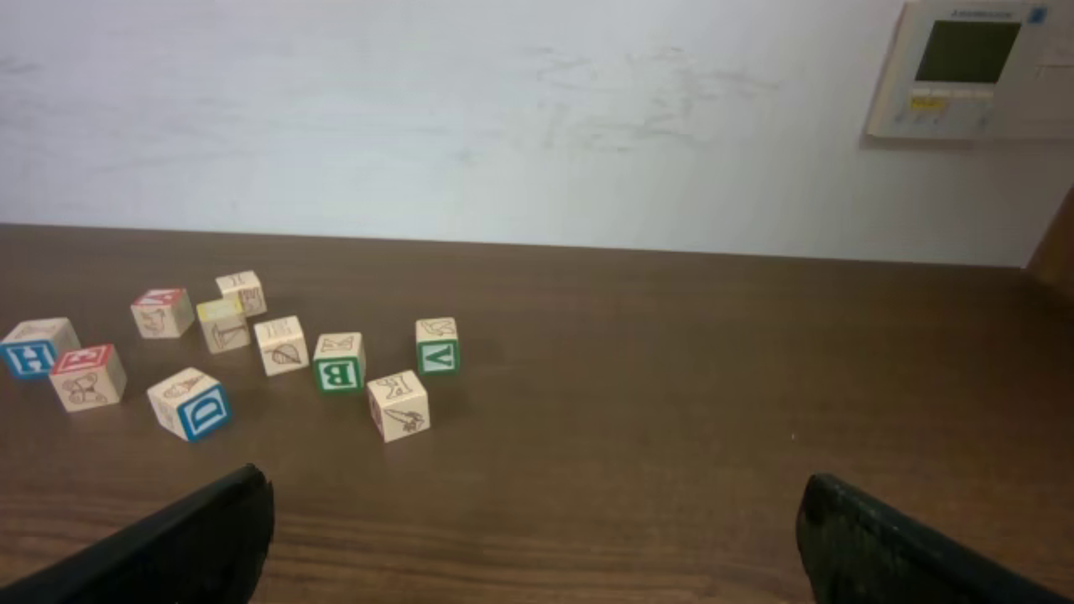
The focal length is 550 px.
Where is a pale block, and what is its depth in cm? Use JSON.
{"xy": [398, 405], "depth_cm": 33.7}
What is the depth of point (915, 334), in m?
0.489
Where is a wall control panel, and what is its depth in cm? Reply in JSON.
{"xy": [972, 67], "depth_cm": 52.0}
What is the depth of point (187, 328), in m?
0.450
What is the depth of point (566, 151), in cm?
57.7
